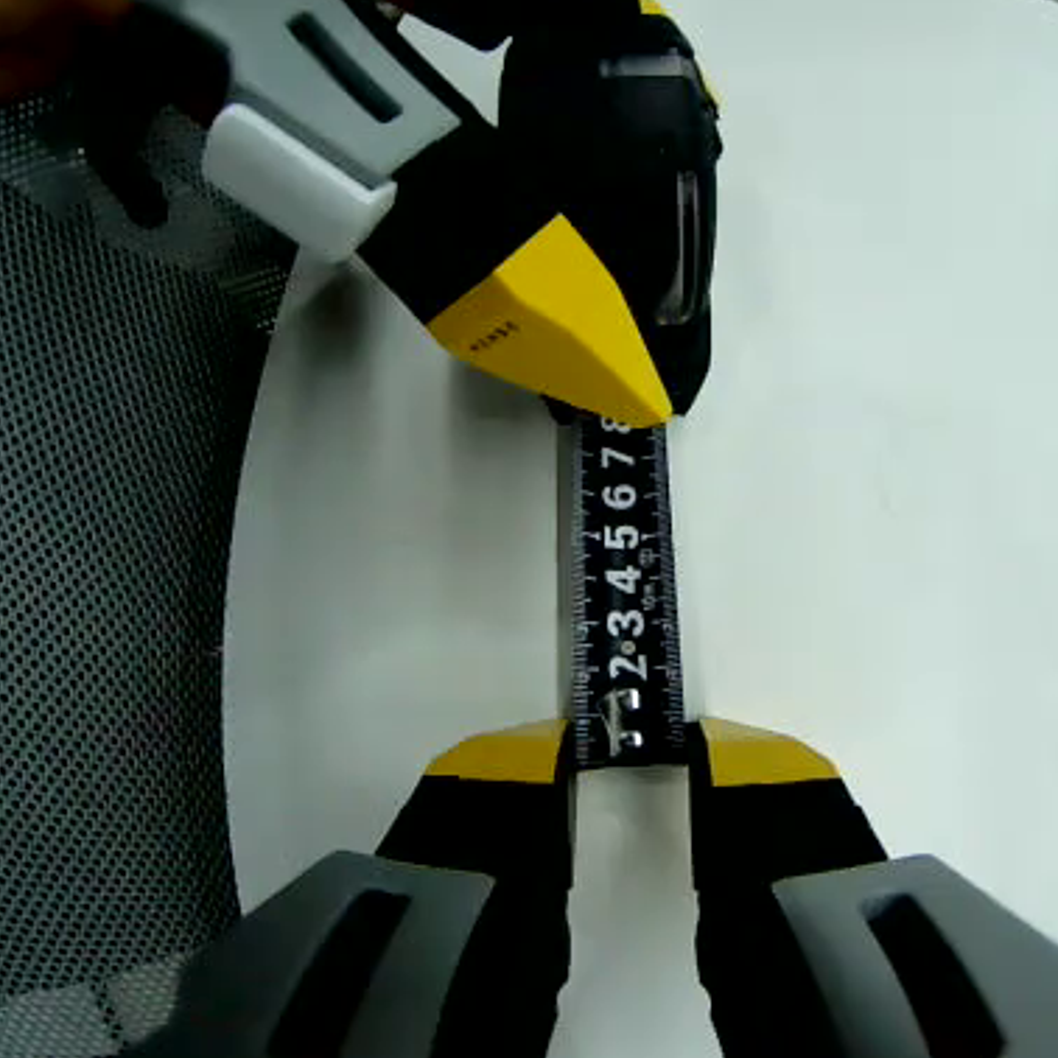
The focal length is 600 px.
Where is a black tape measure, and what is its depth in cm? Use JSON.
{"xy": [628, 706], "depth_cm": 11.5}
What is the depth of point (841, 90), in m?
0.225
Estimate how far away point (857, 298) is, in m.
0.173
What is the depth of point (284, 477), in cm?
15.6
